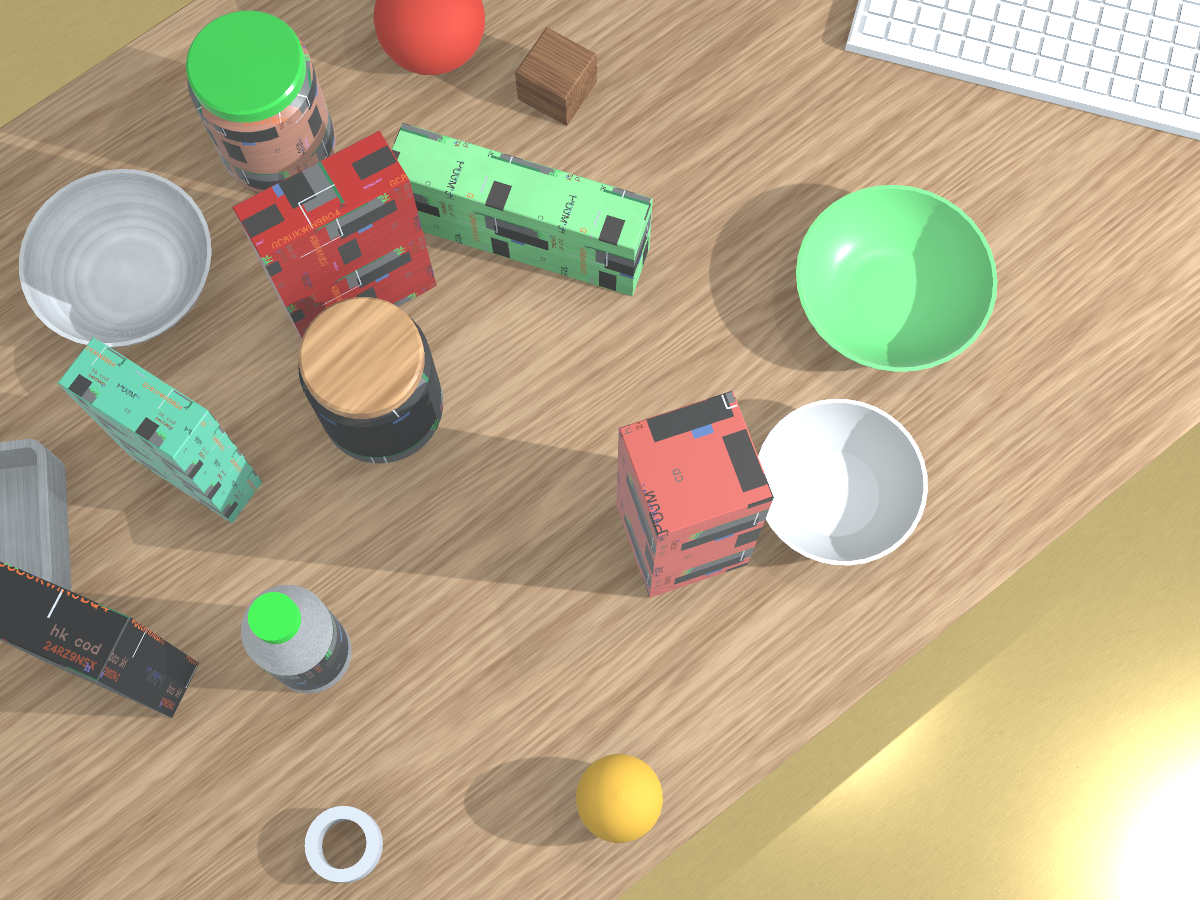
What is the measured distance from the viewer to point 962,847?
1.826 metres

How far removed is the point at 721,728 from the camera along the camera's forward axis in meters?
1.107

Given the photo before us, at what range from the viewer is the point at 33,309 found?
3.775 feet

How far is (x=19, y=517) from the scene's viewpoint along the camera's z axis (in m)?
1.146

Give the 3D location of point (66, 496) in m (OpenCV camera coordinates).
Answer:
(-0.376, 0.033, 1.153)

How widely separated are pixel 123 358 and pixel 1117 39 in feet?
2.506

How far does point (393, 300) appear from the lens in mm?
1178

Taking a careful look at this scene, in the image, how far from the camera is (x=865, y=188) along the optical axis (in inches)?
46.31

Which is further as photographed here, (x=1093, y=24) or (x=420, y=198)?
(x=1093, y=24)

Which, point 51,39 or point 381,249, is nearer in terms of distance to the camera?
point 381,249

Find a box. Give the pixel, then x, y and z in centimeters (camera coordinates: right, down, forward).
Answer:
[161,429], at (-26.6, -1.2, 99.4)

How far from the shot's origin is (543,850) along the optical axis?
108.5cm

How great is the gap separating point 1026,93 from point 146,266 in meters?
0.668

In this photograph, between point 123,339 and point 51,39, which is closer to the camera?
point 123,339

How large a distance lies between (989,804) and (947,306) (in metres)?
0.846

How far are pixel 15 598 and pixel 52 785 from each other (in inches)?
7.75

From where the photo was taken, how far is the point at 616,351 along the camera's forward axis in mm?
1183

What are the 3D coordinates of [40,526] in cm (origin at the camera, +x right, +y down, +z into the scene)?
(-37.7, 5.2, 110.4)
